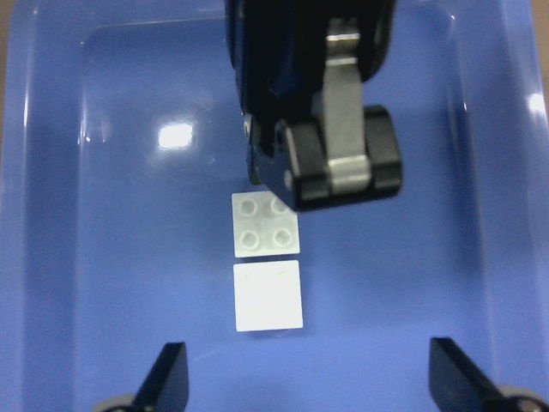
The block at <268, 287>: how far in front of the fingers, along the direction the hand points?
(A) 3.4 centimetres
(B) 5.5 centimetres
(A) 3.4 centimetres
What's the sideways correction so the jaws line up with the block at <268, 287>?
1.6 centimetres left
